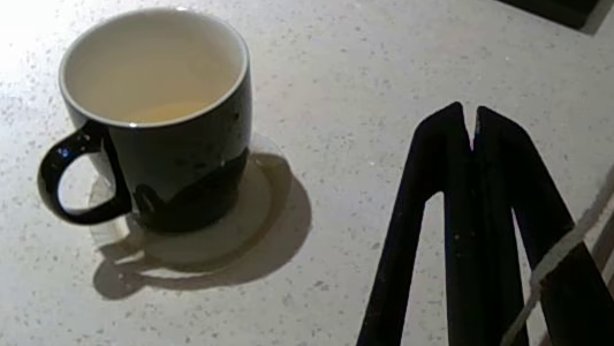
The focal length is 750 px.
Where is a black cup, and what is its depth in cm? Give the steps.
Pixel: (156, 68)
Edges: (138, 219), (157, 10)
Size in pixels = √((157 − 138)² + (219 − 10)²) = 210 px
Real size ≈ 11.1 cm
Depth = focal length × real size / size in pixels = 750 × 11.1 / 210 = 39.6 cm
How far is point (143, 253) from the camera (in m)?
0.408
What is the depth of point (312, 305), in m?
0.396
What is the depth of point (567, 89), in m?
0.524
